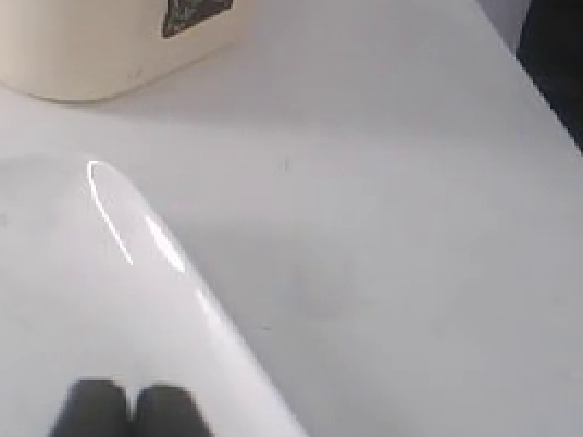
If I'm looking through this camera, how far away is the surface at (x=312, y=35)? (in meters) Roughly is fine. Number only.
0.57
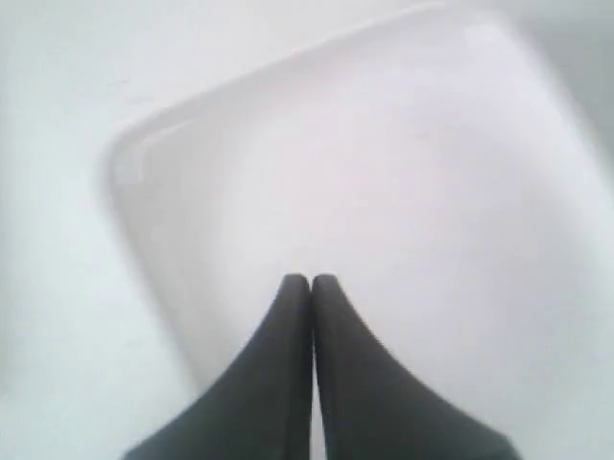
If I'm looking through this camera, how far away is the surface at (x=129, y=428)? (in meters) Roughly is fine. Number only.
0.25
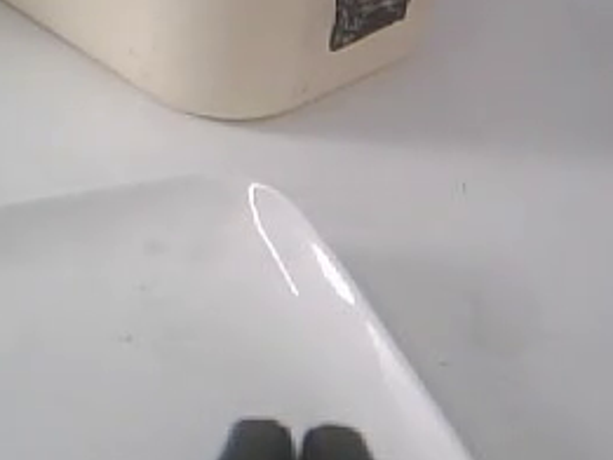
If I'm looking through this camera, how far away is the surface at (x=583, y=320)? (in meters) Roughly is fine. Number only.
0.40
